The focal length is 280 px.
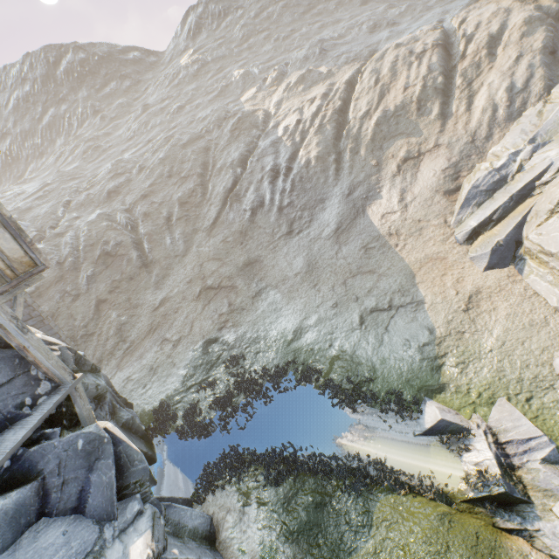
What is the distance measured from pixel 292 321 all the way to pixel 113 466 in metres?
11.3

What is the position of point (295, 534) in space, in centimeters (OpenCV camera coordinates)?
(48, 754, 828)

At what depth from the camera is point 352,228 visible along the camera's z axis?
2050 cm

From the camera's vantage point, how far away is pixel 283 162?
28.5 metres

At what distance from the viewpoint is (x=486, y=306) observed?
1246 cm

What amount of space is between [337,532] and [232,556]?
3.25 m

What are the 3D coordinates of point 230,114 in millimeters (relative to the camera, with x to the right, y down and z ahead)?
(-7338, -24483, 41562)

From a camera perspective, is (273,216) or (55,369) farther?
(273,216)

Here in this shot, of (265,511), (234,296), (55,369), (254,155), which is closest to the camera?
(55,369)

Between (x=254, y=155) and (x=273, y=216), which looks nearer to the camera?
(x=273, y=216)

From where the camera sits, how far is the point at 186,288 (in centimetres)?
2314

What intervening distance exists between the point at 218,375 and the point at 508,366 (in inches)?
532

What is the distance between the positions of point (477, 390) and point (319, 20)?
260 feet

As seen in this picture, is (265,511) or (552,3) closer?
(265,511)

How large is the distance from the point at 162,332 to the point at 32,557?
49.5ft

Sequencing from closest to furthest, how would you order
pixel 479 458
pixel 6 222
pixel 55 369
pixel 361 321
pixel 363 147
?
pixel 6 222, pixel 55 369, pixel 479 458, pixel 361 321, pixel 363 147

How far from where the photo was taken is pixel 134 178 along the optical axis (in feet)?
126

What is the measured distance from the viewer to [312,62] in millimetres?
43219

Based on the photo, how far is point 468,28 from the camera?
25797mm

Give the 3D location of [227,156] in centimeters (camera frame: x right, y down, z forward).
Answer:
(-631, -1490, 3394)

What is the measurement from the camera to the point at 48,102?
255ft

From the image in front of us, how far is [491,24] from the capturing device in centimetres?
2398

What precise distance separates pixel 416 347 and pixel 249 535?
9.47 meters
